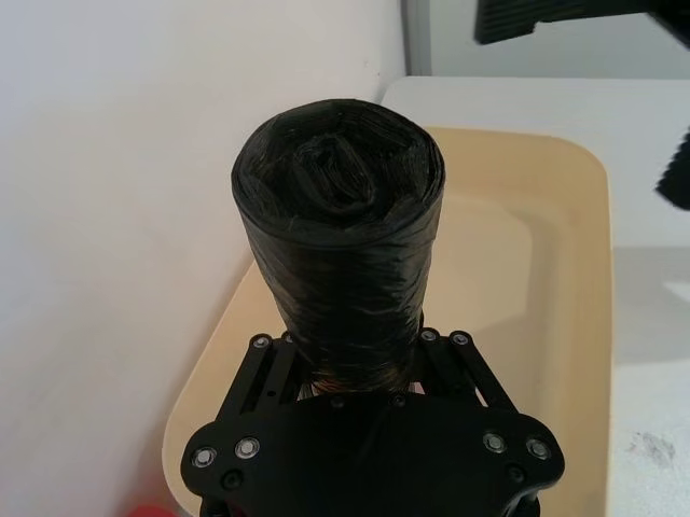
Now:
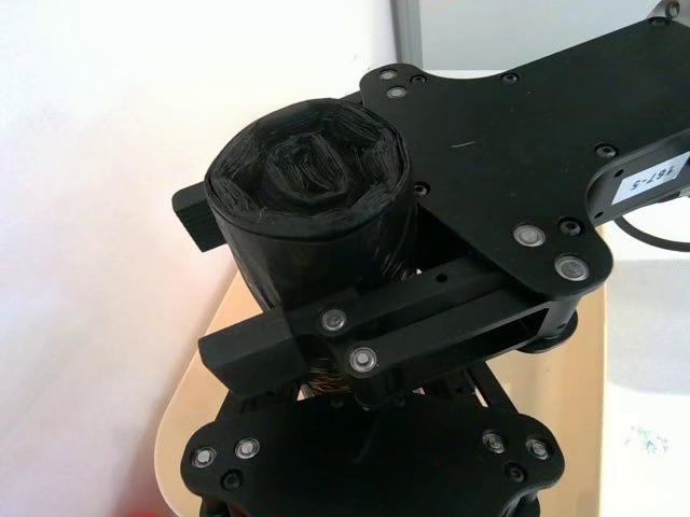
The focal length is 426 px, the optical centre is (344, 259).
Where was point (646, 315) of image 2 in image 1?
[652, 320]
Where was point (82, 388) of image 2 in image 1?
[90, 384]
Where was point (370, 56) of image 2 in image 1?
[377, 60]
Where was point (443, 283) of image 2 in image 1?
moved
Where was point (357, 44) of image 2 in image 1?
[365, 49]
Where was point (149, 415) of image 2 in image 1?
[155, 413]
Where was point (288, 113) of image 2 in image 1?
[308, 112]
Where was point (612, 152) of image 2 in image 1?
moved
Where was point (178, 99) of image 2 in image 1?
[189, 100]
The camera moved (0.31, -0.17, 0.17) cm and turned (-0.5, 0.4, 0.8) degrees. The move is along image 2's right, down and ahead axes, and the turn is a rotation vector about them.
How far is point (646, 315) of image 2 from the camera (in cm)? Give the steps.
Match in image 1: (652, 320)
Lens distortion: small
With the camera's turn undone = (652, 320) rotated by (0.5, -0.4, -0.8) degrees = (648, 312)
Disparity in y = 312 − 315 = -3 px, too small to triangulate
Depth ≈ 33.6 cm
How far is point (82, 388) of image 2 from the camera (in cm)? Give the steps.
Match in image 1: (90, 384)
Lens distortion: small
With the camera's turn undone = (90, 384) rotated by (0.5, -0.4, -0.8) degrees = (88, 384)
Disparity in x = 88 − 82 = 6 px, too small to triangulate
Depth ≈ 23.6 cm
